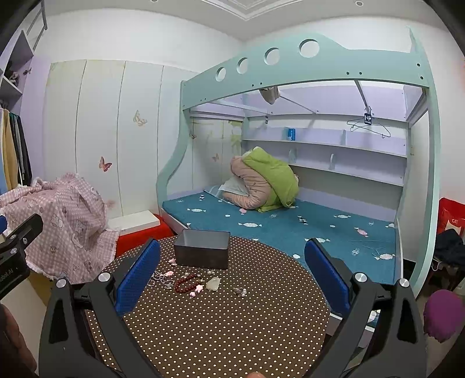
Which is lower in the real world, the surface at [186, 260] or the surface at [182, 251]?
the surface at [186, 260]
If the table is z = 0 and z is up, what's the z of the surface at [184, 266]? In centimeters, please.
0.0 cm
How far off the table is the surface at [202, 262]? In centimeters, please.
2.2 cm
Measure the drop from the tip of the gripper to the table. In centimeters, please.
24.7 cm
